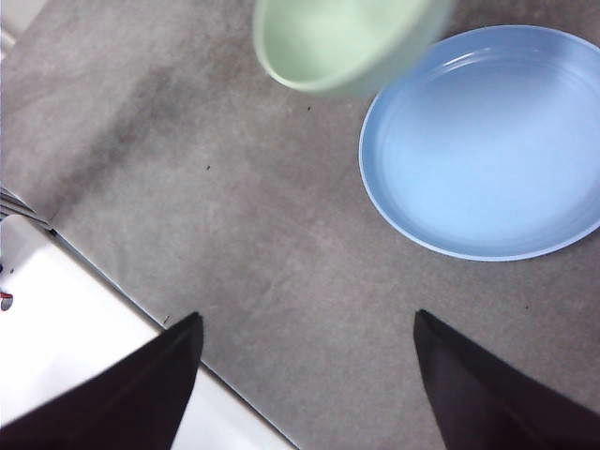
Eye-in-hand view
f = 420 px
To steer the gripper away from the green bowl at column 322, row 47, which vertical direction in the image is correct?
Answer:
Down
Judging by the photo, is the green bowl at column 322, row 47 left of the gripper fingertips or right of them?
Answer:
Right
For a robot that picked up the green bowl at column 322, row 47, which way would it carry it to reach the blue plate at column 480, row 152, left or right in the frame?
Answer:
Right
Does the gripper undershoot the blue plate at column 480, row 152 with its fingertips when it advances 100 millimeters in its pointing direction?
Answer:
Yep
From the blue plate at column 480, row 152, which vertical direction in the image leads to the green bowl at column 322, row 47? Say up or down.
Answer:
Up
